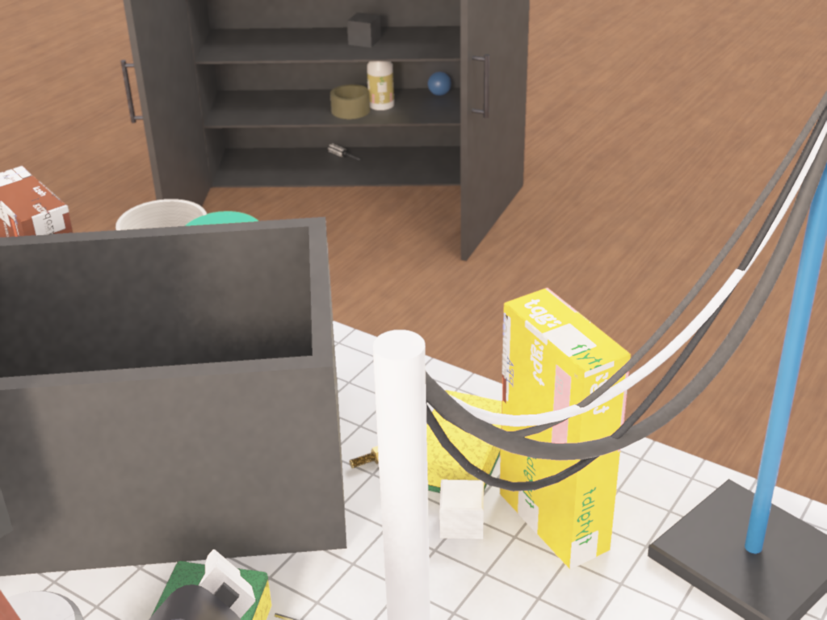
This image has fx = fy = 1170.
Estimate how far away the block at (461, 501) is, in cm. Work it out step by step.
Physical size: about 4.2 cm
Edge pixels: (461, 480), (461, 538)
Size in pixels = 538 - 480 = 58 px
Distance = focal length * physical size / size in pixels = 1170 * 4.2 / 58 = 84.7 cm
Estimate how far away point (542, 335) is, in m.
0.777
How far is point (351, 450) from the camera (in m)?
0.959
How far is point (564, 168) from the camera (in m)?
2.929
